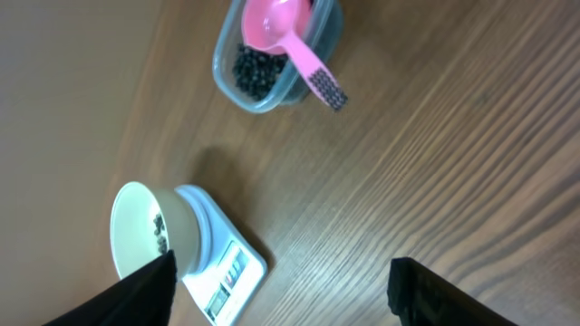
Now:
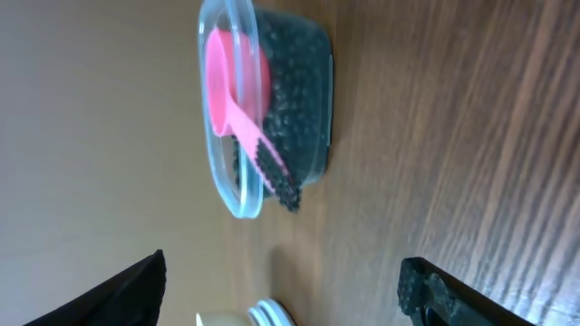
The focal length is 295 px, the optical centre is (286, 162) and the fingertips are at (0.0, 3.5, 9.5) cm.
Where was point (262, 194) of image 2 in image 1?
[282, 100]
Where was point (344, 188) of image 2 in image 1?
[313, 114]
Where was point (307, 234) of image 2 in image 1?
[261, 140]
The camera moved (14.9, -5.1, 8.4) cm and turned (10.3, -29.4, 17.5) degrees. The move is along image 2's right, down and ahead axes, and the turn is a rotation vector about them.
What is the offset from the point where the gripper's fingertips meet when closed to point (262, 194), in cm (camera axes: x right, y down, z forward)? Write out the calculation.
Match in image 1: (282, 100)
Lens distortion: small
Corrected for the turn = (282, 100) rotated by (-10.3, 29.4, -17.5) degrees = (430, 130)
Parallax in x = 430 − 262 = 168 px
Pixels from centre = 430 − 286 = 144 px
Depth = (focal length × move right − pixels from centre × move ahead) ÷ parallax = (295 × 14.9 − 144 × 8.4) ÷ 168 = (4395.5 − 1209.6) ÷ 168 = 3185.9 ÷ 168 = 19.0 cm
Right of the camera = (x − centre x) × depth ÷ focal length = (262 − 286) × 19.0 ÷ 295 = -1.5 cm
Down from the camera = (y − centre y) × depth ÷ focal length = (194 − 162) × 19.0 ÷ 295 = 2.1 cm
Offset = (right, down, depth) − fingertips = (-1.5, 2.1, 19.0) − (0.0, 3.5, 9.5) = (-1.5, -1.4, 9.5) cm
Between the fingers? no
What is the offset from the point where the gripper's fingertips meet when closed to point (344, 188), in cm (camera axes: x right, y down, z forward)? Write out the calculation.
Match in image 1: (313, 114)
Lens distortion: small
Corrected for the turn = (313, 114) rotated by (-10.3, 29.4, -17.5) degrees = (474, 131)
Parallax in x = 474 − 344 = 130 px
Pixels from centre = 474 − 286 = 188 px
Depth = (focal length × move right − pixels from centre × move ahead) ÷ parallax = (295 × 14.9 − 188 × 8.4) ÷ 130 = (4395.5 − 1579.2) ÷ 130 = 2816.3 ÷ 130 = 21.7 cm
Right of the camera = (x − centre x) × depth ÷ focal length = (344 − 286) × 21.7 ÷ 295 = 4.3 cm
Down from the camera = (y − centre y) × depth ÷ focal length = (188 − 162) × 21.7 ÷ 295 = 1.9 cm
Offset = (right, down, depth) − fingertips = (4.3, 1.9, 21.7) − (0.0, 3.5, 9.5) = (4.3, -1.6, 12.2) cm
Between the fingers? no
